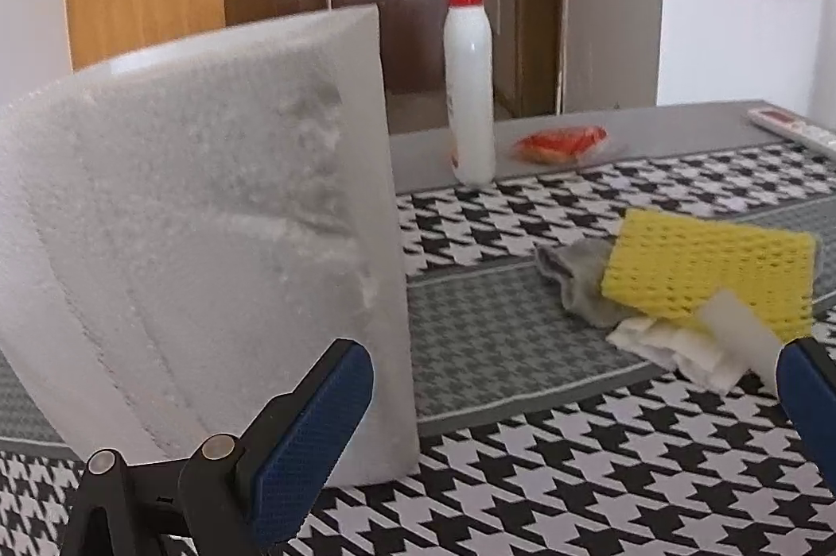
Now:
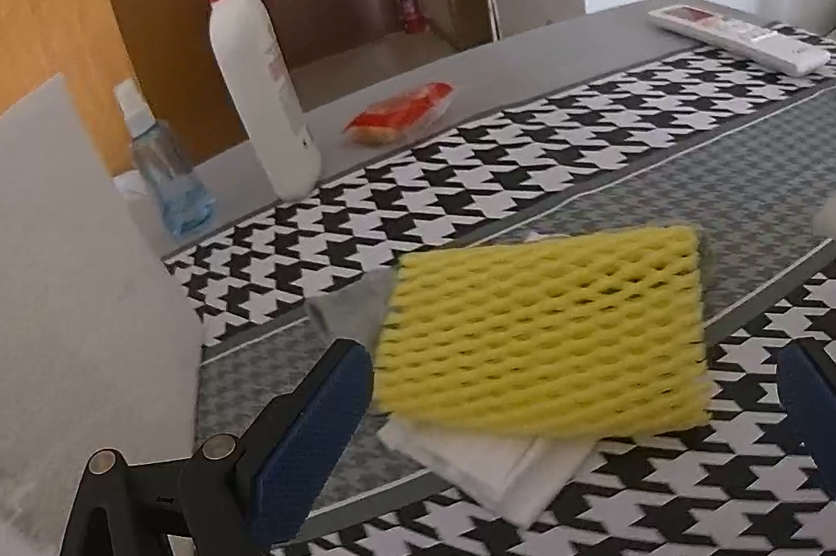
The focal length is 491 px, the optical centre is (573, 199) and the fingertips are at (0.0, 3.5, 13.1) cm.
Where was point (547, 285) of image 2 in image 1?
[724, 246]
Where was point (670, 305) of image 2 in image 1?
[795, 274]
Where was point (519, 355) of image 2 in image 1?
[706, 280]
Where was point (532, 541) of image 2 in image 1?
[731, 403]
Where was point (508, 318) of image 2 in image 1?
[699, 258]
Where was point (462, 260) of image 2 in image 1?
[670, 220]
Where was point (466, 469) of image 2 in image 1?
[686, 355]
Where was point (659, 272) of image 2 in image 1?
[791, 254]
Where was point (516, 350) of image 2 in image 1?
[704, 277]
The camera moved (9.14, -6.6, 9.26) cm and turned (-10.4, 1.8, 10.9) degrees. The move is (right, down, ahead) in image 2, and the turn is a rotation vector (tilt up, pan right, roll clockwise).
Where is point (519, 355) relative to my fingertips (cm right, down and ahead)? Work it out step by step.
In image 1: (706, 280)
Lens distortion: small
Without the rotation = (706, 280) rotated by (10.4, -1.8, -10.9) degrees = (693, 166)
Parallax in y = 166 - 355 = -189 px
Pixels from centre = 166 - 199 = -33 px
Depth = (focal length * move down - pixels from centre * move ahead) / parallax = (491 * (-6.6) - (-33) * 9.26) / (-189) = (-3240.6 - (-305.58)) / (-189) = -2935.02 / (-189) = 15.5 cm
Right of the camera ≈ -1.8 cm
Down from the camera ≈ 5.1 cm
From the fingertips = (right, down, depth) - fingertips = (-1.8, 5.1, 15.5) - (0.0, 3.5, 13.1) = (-1.8, 1.6, 2.4) cm
Between the fingers? no
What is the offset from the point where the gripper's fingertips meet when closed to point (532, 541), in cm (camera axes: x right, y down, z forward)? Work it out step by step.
In image 1: (731, 403)
Lens distortion: too large to triangulate
Depth by eye ≈ 12.5 cm
Right of the camera ≈ -1.3 cm
Down from the camera ≈ 10.6 cm
From the fingertips = (right, down, depth) - fingertips = (-1.3, 10.6, 12.5) - (0.0, 3.5, 13.1) = (-1.3, 7.1, -0.6) cm
Between the fingers? no
